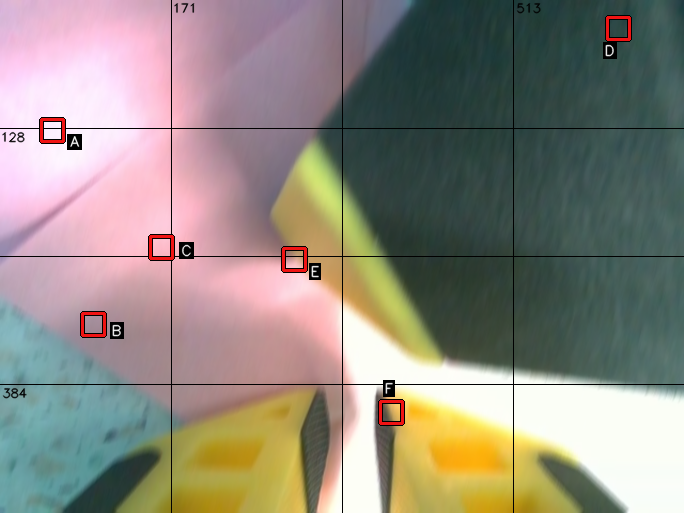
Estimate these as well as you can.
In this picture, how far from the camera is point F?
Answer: 77 mm.
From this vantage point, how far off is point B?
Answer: I'd say 72 mm.
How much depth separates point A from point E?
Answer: Looks like 20 mm.
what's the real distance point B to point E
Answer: Around 38 mm.
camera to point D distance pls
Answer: It's 31 mm away.
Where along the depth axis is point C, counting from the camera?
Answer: Looks like 76 mm.
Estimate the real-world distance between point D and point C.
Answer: Around 72 mm, point to point.
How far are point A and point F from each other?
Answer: I'd say 75 mm.
